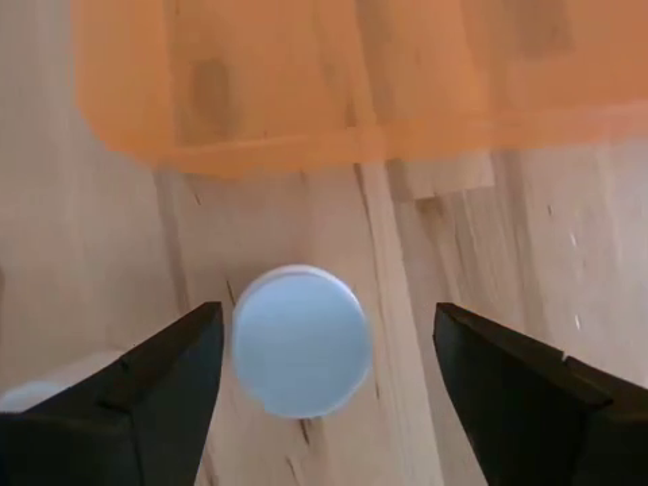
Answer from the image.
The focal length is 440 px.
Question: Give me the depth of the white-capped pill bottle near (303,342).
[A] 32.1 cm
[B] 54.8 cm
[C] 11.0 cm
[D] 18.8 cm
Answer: C

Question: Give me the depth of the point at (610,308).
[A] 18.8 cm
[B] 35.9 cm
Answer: A

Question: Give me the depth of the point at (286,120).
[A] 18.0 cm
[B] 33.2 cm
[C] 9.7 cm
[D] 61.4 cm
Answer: A

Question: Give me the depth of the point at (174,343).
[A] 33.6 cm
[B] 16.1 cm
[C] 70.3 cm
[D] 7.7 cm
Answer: D

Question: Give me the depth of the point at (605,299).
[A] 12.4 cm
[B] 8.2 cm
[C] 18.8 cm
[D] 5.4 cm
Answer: C

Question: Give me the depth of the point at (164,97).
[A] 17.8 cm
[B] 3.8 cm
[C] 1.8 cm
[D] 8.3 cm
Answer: A

